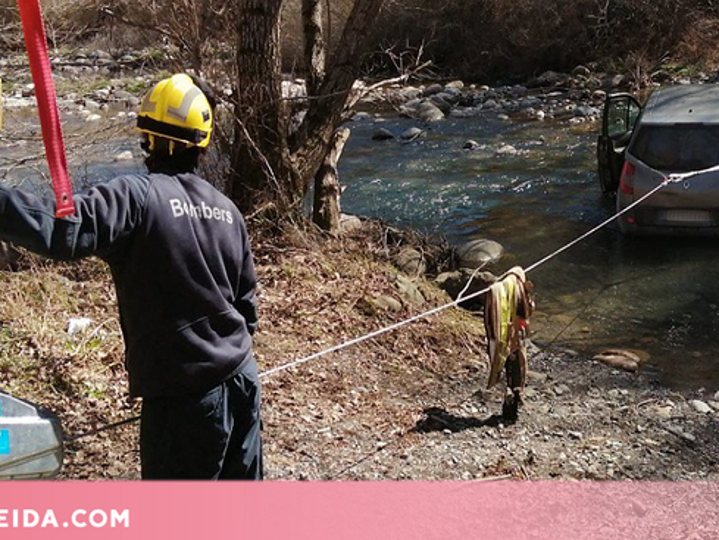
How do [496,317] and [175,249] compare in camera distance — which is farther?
[496,317]

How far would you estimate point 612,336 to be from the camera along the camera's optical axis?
36.4 ft

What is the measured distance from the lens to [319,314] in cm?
942

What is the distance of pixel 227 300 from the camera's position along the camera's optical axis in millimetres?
4279

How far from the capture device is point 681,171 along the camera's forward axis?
13536mm

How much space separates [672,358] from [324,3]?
17.8ft

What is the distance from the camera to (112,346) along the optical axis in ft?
26.6

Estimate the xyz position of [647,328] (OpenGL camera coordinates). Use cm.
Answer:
(298, -61, -1128)

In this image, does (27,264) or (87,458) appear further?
(27,264)

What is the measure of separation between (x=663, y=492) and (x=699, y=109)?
856 cm

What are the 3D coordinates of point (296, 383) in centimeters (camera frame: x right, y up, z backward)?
(-47, -84, -817)

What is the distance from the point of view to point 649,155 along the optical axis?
13.7 m

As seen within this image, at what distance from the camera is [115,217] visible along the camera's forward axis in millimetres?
3826

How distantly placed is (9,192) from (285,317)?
5899 mm

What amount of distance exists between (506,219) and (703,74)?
1622 cm

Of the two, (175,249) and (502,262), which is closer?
(175,249)

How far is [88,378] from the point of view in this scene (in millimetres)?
7591

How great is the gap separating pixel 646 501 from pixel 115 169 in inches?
429

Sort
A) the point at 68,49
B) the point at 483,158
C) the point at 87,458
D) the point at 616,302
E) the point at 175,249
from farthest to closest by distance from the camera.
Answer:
1. the point at 483,158
2. the point at 68,49
3. the point at 616,302
4. the point at 87,458
5. the point at 175,249

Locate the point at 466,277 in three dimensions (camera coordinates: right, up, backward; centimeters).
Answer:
(117, -8, -1193)

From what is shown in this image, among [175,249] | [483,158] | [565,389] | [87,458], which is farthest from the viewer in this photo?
[483,158]

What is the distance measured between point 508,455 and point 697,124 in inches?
307

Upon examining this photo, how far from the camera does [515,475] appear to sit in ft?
22.3
